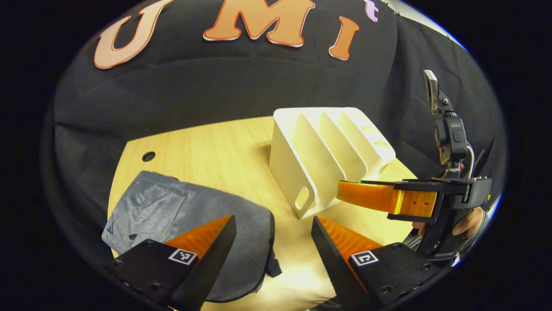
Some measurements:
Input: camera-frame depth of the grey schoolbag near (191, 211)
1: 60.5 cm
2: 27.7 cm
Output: 2
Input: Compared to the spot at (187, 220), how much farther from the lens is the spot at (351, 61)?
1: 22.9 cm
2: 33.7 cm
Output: 2
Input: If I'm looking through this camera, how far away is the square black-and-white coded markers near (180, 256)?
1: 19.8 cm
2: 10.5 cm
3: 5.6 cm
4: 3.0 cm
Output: 3
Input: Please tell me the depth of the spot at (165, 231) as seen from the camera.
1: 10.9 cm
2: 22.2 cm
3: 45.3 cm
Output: 2
